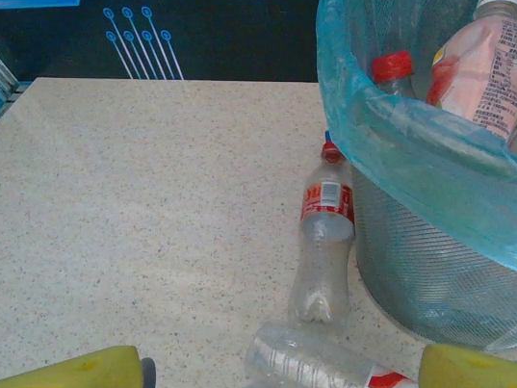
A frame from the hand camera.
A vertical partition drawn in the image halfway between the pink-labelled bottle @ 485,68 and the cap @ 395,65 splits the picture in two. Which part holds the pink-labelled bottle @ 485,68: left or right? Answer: right
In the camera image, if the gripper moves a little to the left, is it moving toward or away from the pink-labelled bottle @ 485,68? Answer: away from
